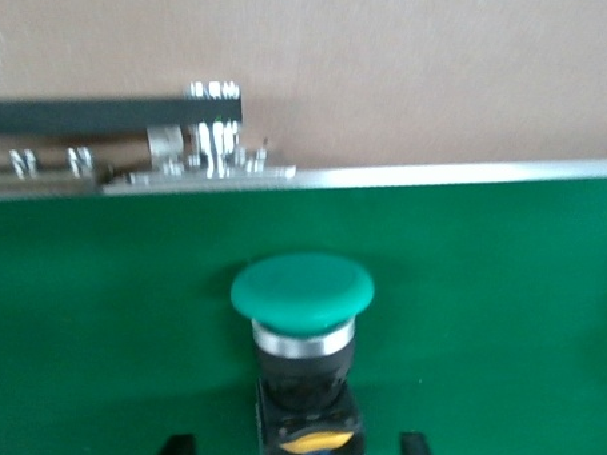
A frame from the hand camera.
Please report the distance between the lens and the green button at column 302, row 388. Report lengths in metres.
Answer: In camera coordinates, the green button at column 302, row 388 has a depth of 0.144 m.
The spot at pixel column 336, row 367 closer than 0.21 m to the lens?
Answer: yes
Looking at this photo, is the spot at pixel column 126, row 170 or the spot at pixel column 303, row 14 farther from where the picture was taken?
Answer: Depth comparison of the spot at pixel column 126, row 170 and the spot at pixel column 303, row 14: the farther is the spot at pixel column 303, row 14.
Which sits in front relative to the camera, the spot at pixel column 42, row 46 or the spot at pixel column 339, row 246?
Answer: In the depth comparison of the spot at pixel column 42, row 46 and the spot at pixel column 339, row 246, the closer one is the spot at pixel column 339, row 246.
